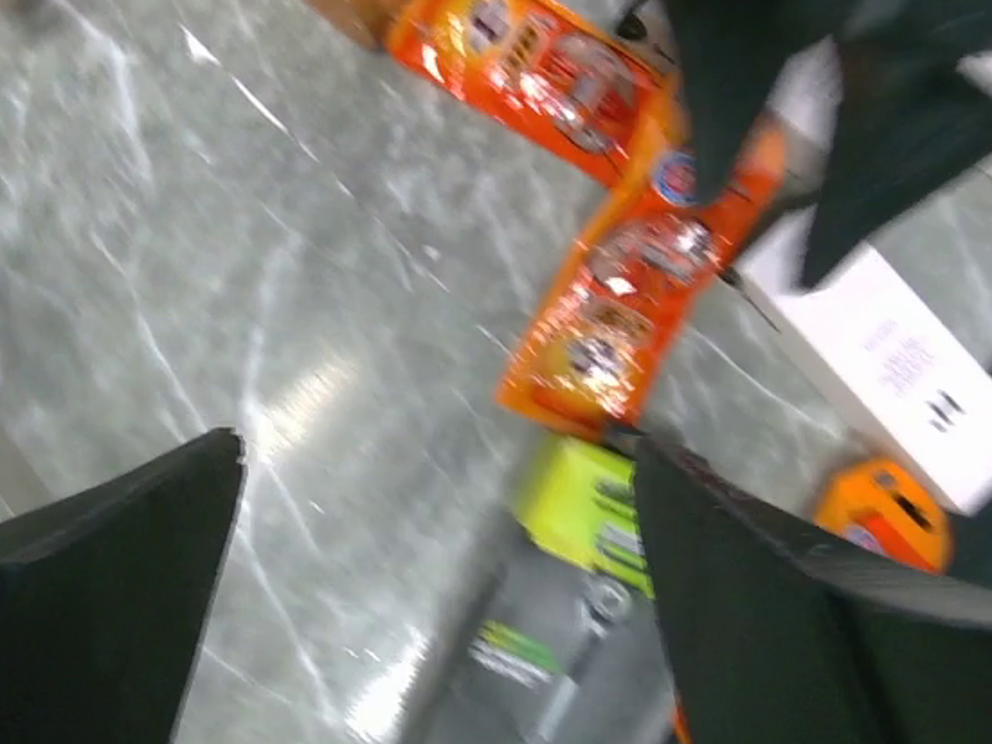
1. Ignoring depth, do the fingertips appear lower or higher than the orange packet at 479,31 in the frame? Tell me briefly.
In the frame, the fingertips appear lower than the orange packet at 479,31.
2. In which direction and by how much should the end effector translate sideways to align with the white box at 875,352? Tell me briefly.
Something like 8.0 inches right.
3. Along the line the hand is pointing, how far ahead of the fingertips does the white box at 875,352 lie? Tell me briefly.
Roughly 5.6 inches.
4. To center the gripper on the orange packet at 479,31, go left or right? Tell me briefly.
Should be right.
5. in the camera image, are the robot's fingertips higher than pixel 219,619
Yes.
